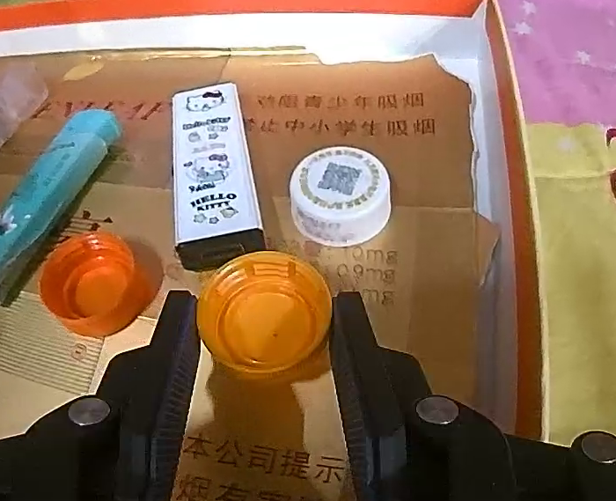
Q1. Distance of the point at (299, 66) from the lens (cm)? Round it. Answer in JSON.
A1. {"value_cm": 21}

Q2. Would you say the point at (542, 430) sits under 4.2 cm away from the camera? Answer in JSON.
A2. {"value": false}

Q3. Along the viewing direction, how far away is the point at (561, 267) (cm)? Round it. Answer in JSON.
A3. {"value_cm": 15}

